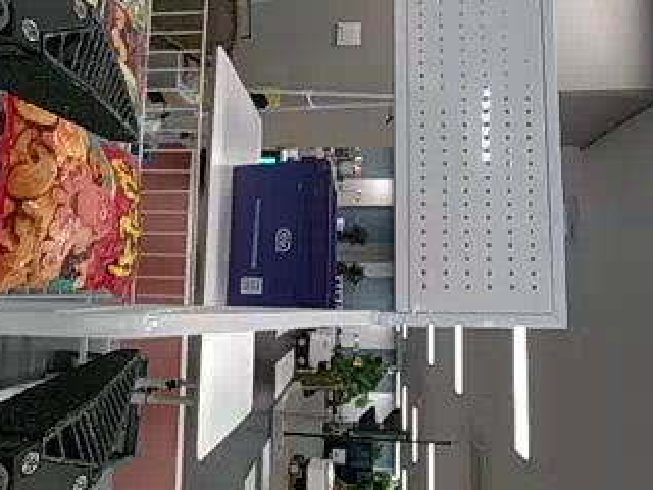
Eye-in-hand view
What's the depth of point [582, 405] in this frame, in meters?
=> 2.84 m.
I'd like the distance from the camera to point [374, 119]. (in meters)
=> 2.45 m.
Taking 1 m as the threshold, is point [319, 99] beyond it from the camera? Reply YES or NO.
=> YES.
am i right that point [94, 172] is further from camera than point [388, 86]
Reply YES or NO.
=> NO.
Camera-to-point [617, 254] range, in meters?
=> 2.51 m.
